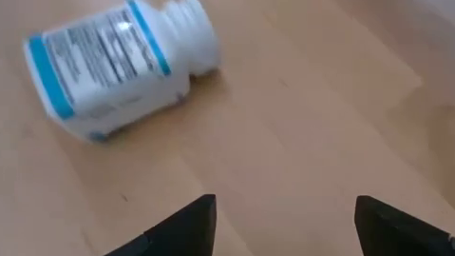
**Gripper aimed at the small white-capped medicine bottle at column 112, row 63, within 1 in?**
no

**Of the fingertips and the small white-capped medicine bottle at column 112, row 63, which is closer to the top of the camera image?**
the small white-capped medicine bottle at column 112, row 63

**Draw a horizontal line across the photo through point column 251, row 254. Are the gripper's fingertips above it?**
yes

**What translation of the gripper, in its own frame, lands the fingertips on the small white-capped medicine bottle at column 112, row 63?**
left 3.0 in, up 1.8 in, forward 1.8 in

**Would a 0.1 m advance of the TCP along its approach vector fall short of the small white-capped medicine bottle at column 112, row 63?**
no

